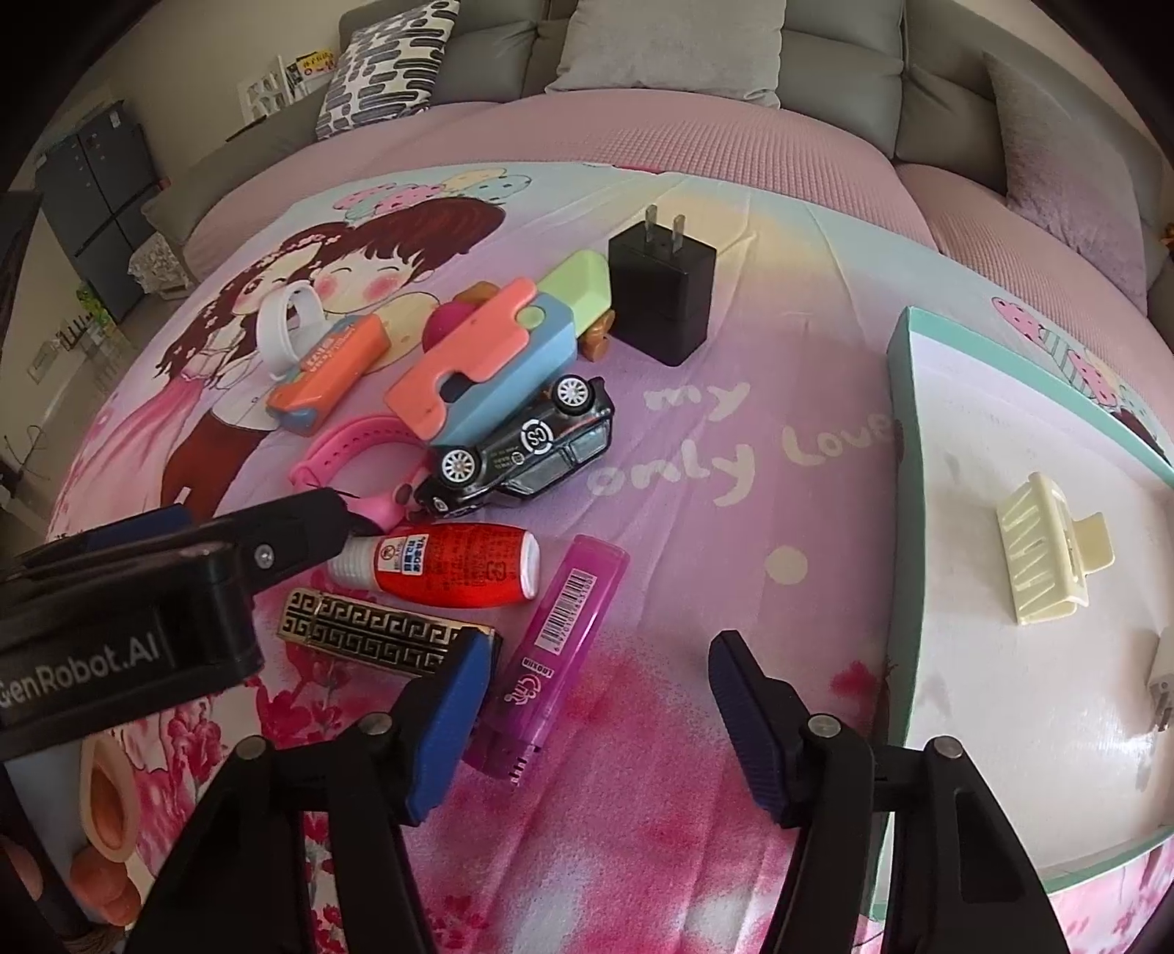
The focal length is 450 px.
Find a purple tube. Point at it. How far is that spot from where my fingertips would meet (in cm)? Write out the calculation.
Where the fingertips would meet: pixel (599, 642), depth ≈ 12.9 cm
Purple tube: pixel (519, 713), depth ≈ 11.8 cm
Forward = object depth − fingertip depth = 11.8 − 12.9 = -1.1 cm
Right of the fingertips ≈ -2.2 cm
Down from the fingertips ≈ 1.8 cm
Straight-line distance = √(forward² + right² + down²) = √((-1.1)² + (-2.2)² + 1.8²) = 3.0 cm
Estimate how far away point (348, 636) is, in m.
0.126
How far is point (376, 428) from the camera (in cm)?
16.9
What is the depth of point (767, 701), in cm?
8.2
